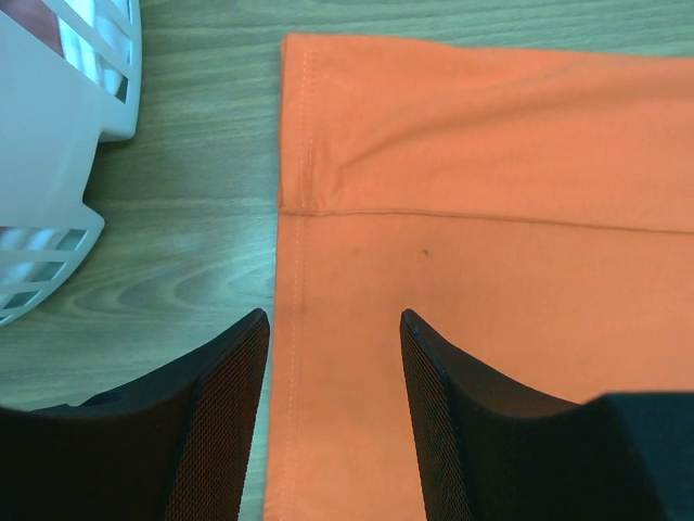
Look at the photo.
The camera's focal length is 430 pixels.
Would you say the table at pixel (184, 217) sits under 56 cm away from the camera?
Yes
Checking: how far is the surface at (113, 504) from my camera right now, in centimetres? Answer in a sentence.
The camera is 5.8 cm from the surface at (113, 504).
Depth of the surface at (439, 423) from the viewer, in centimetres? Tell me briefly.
Maybe 8.3 cm.
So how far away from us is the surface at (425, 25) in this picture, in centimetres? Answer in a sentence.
The surface at (425, 25) sits about 25.0 cm away.
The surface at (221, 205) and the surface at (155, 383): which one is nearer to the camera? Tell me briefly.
The surface at (155, 383), by the look of it.
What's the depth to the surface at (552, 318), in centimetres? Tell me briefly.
Estimated at 25.1 cm.
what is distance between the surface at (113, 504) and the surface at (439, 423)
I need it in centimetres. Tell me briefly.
Straight line: 5.6 cm.
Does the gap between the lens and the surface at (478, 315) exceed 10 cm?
Yes
